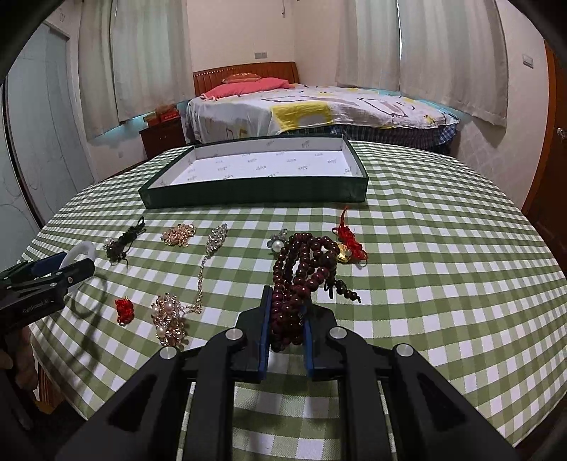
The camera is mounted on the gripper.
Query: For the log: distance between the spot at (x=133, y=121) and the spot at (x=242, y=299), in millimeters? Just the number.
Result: 2660
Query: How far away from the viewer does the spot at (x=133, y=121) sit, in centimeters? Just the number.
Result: 172.4
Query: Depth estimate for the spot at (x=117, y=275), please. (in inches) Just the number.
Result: 7.5
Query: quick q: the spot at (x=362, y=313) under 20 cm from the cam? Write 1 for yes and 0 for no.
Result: 1
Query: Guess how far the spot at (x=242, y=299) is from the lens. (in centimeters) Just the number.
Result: 16.8
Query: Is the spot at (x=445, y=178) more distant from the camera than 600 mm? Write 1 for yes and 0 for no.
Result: 0
